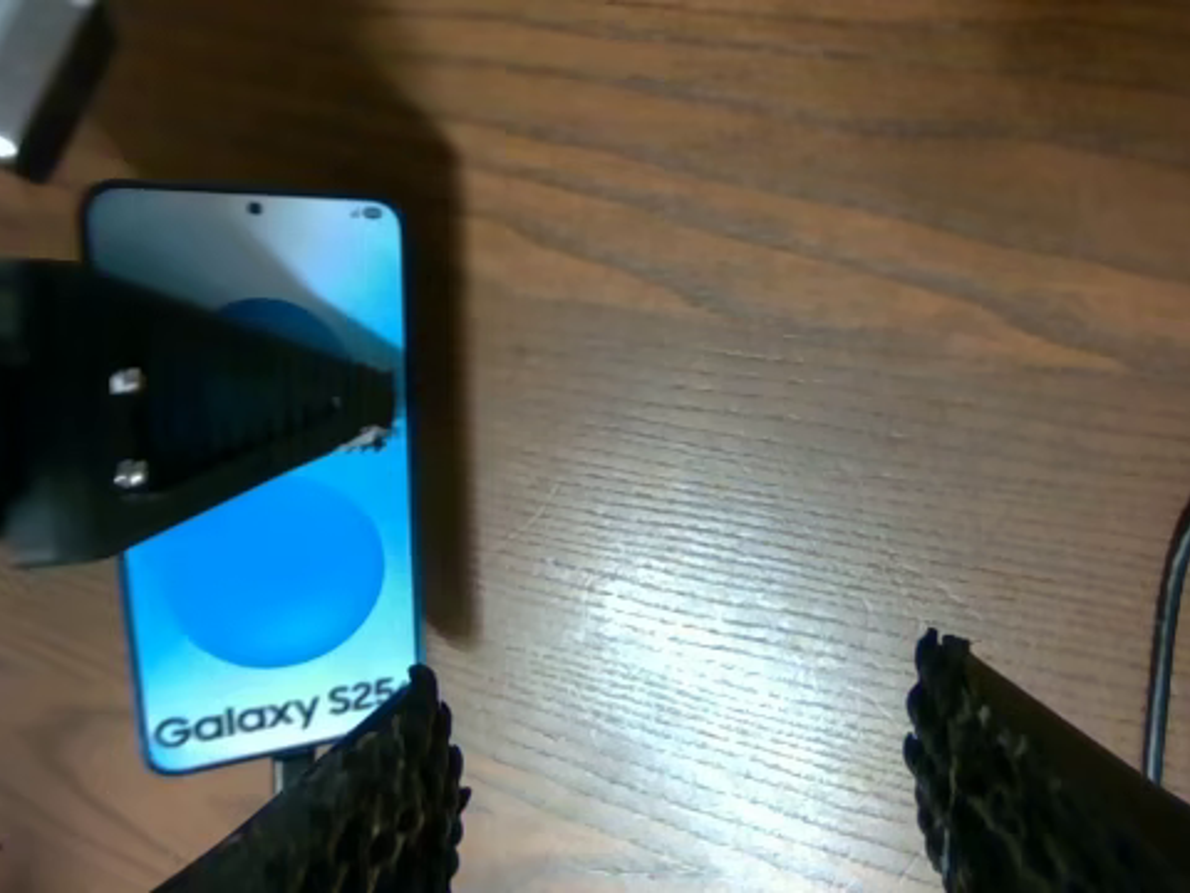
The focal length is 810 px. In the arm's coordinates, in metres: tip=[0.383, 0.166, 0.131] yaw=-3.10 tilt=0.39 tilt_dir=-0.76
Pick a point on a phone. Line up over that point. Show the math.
Phone: pixel (271, 591)
Going straight down, the gripper lands at: (795, 493)
Error right in the picture ≈ -0.139 m
Error up in the picture ≈ -0.027 m
Picture right, in the arm's axes = (cos(yaw), sin(yaw)) = (cos(-3.10), sin(-3.10)) = (-0.999, -0.042)
Picture up, in the arm's axes = (-sin(yaw), cos(yaw)) = (0.042, -0.999)
Move = error right * picture right + error up * picture up = -0.139 * (-0.999, -0.042) + (-0.027) * (0.042, -0.999) = (0.138, 0.033) m
Goal = tip + move = (0.383, 0.166) + (0.138, 0.033) = (0.521, 0.199) m
Length of the move = sqrt(0.138^2 + 0.033^2) = 0.142 m
Lined up already (within 0.02 m)? 0.142 >= 0.02, so no
